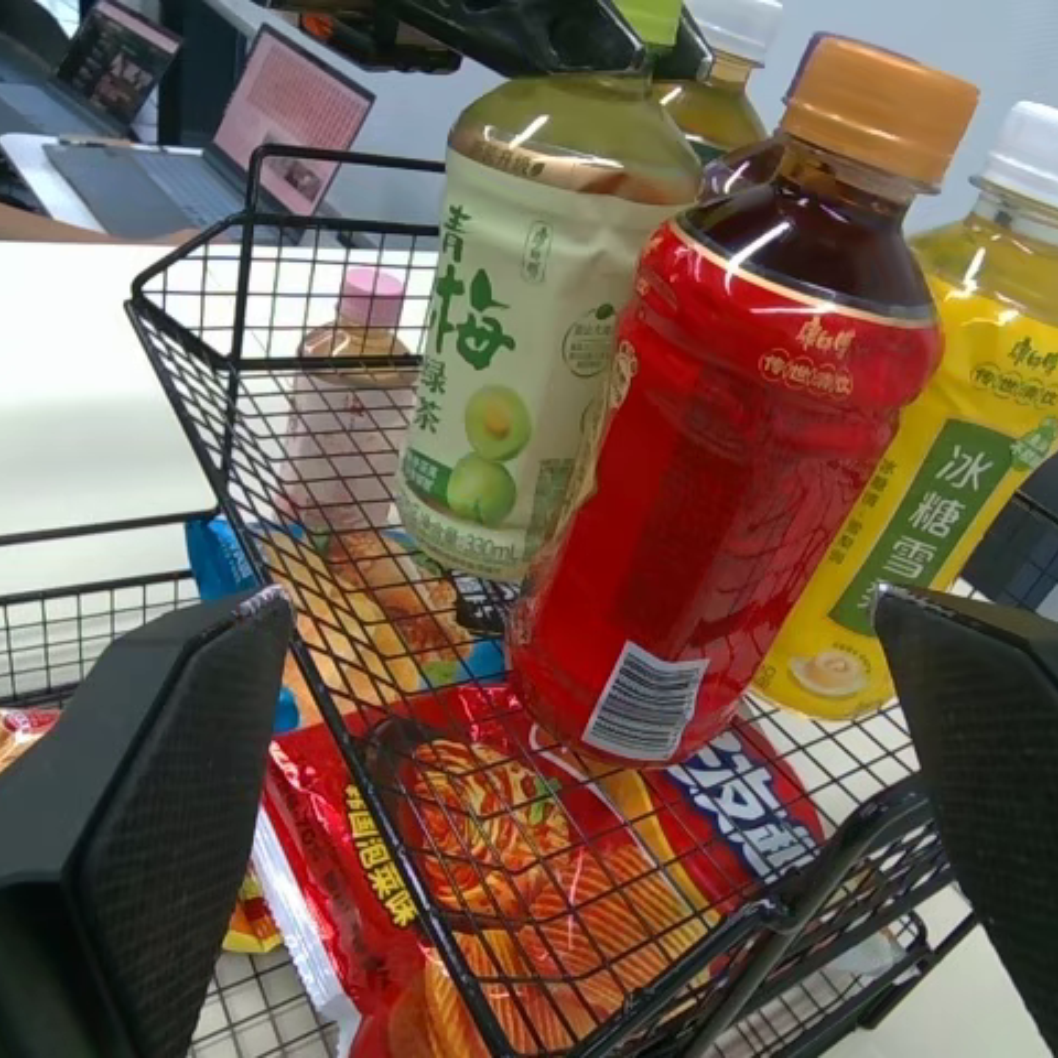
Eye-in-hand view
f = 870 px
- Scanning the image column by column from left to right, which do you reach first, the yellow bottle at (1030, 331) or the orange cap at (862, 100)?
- the orange cap
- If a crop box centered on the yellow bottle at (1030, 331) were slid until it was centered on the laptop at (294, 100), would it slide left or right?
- left
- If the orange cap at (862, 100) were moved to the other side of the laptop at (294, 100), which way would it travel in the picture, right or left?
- left
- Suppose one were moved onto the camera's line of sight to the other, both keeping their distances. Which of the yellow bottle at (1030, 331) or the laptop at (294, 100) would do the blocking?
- the yellow bottle
